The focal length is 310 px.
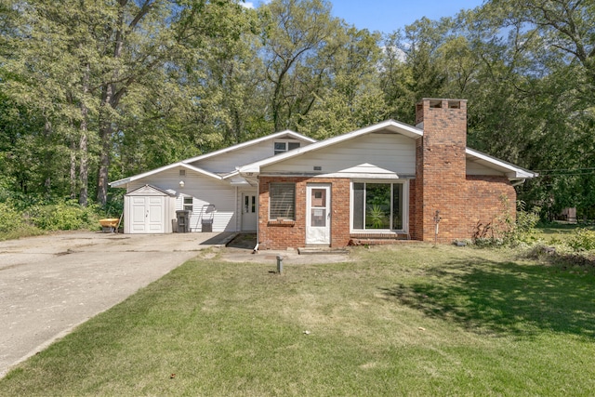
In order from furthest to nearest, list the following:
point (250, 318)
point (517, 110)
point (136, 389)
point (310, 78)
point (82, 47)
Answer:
point (310, 78) → point (517, 110) → point (82, 47) → point (250, 318) → point (136, 389)

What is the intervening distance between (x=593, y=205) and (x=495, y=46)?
1312 cm

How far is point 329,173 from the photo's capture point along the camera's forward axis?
10828 mm

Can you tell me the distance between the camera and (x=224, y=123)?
26.8 m

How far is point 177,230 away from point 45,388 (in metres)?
15.2

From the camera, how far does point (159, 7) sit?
71.8 feet

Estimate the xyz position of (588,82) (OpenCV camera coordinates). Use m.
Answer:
(17.57, -7.00, 18.61)

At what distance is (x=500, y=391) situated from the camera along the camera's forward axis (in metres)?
2.82

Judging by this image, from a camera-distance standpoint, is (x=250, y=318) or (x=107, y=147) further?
(x=107, y=147)

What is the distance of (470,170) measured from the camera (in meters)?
11.6

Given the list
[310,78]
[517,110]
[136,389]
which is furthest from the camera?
[310,78]

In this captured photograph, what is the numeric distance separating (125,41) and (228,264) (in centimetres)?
2021

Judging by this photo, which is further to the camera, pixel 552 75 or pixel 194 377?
pixel 552 75

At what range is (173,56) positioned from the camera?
2155cm

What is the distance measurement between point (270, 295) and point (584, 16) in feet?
88.2

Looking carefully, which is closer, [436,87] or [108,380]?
[108,380]

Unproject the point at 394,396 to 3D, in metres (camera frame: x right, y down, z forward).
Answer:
(0.87, 1.77, 2.76)

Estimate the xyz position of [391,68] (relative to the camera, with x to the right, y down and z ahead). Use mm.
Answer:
(9036, -12463, 29562)

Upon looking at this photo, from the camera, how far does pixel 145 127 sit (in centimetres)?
2200

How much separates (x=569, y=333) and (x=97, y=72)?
24580 mm

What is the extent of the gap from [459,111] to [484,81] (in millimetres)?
16116

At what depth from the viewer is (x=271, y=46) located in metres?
28.5

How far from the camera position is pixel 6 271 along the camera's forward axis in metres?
7.63
